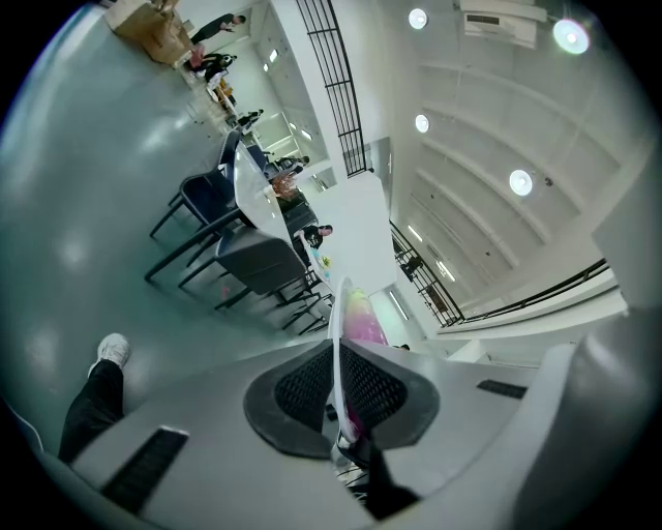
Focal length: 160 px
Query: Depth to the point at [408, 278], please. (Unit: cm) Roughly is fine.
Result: 490 centimetres
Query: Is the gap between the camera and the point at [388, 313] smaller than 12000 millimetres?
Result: yes
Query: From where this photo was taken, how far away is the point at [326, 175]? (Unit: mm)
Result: 5454 millimetres
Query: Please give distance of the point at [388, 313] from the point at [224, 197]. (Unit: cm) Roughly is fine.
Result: 539 centimetres
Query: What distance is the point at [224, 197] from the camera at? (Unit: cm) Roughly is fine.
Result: 108 centimetres
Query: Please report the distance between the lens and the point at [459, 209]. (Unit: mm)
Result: 4665 millimetres
